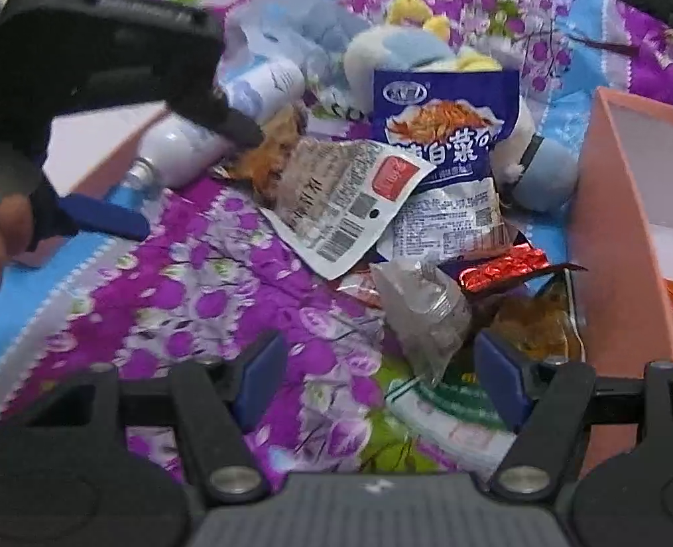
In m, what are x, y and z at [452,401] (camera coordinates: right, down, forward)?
(0.062, 0.071, 0.259)

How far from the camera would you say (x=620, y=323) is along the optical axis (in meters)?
0.20

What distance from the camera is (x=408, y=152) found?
35.3 cm

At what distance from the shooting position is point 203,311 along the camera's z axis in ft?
1.02

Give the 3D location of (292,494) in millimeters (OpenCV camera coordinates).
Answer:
(-6, 28, 57)

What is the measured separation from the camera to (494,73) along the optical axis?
33.9 centimetres

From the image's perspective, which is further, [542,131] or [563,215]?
[542,131]

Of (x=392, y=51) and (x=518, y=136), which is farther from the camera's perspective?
(x=392, y=51)

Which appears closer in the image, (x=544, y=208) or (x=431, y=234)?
(x=431, y=234)

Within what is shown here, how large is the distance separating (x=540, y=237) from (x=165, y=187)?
12.44 inches

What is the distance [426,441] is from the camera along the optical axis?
0.23 meters

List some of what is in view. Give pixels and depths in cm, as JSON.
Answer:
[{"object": "blue packet", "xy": [446, 128], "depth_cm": 34.4}, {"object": "barcode", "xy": [347, 194], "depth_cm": 35.7}, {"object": "green packet", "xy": [446, 406], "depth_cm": 25.8}, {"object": "grey packet", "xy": [427, 307], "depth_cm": 26.2}]

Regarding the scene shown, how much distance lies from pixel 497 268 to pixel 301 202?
0.16m

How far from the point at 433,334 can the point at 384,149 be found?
155 mm

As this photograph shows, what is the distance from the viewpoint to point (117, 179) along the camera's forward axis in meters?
0.41

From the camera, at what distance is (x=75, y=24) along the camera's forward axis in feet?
0.43

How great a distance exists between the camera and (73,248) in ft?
1.15

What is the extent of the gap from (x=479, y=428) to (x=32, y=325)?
0.929 feet
